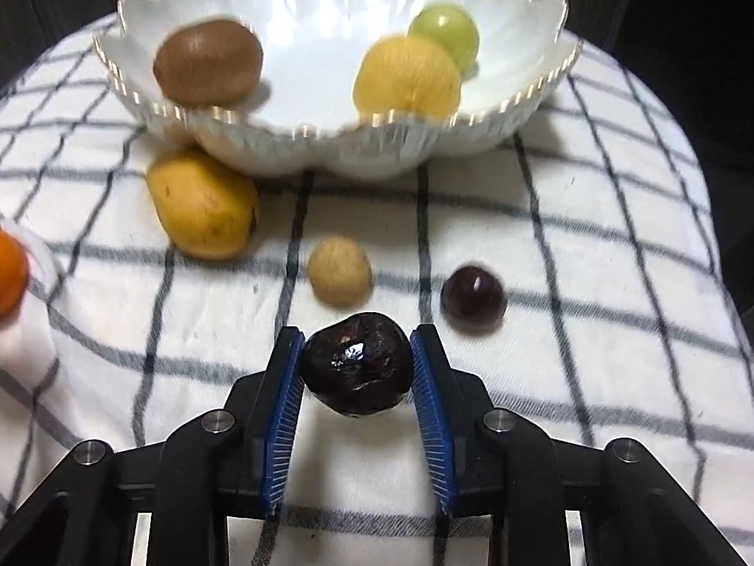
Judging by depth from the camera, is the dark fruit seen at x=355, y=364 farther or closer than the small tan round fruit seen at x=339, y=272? Closer
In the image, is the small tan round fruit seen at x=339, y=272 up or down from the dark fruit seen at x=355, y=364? Up
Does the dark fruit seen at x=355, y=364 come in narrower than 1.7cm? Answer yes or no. No
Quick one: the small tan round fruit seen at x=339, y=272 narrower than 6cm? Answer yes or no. Yes
